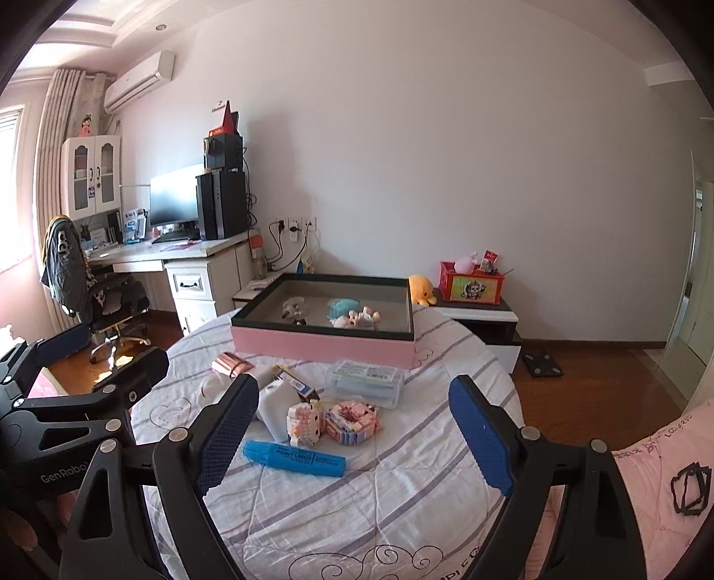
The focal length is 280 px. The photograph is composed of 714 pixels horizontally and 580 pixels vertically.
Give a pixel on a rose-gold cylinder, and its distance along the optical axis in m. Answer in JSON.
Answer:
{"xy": [232, 366], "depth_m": 0.320}

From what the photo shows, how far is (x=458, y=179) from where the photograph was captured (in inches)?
52.58

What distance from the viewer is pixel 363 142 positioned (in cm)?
133.2

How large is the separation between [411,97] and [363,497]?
5.529 feet

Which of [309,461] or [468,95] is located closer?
[309,461]

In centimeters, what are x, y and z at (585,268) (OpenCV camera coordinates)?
(160.1, -25.2, 136.4)

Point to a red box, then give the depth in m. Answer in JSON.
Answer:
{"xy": [471, 286], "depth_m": 1.340}

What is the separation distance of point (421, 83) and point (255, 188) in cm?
117.7

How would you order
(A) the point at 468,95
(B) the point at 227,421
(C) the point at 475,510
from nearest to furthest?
(B) the point at 227,421
(C) the point at 475,510
(A) the point at 468,95

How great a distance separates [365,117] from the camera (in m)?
1.27

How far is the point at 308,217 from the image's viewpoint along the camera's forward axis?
1.54 m

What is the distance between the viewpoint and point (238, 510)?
0.18 meters

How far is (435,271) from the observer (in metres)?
1.56

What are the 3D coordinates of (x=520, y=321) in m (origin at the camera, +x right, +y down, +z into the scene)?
(1.127, 0.103, 1.591)

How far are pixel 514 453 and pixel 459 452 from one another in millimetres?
219

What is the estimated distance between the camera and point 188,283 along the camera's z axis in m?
1.19

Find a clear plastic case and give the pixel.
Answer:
(364, 382)

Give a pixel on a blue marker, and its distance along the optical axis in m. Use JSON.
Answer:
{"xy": [295, 457], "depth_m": 0.230}

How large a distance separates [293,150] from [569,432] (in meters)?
2.13

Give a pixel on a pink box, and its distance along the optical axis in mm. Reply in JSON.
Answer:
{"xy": [324, 344], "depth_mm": 388}

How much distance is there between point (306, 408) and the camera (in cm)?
25.5

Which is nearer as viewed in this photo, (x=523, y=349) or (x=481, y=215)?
(x=481, y=215)
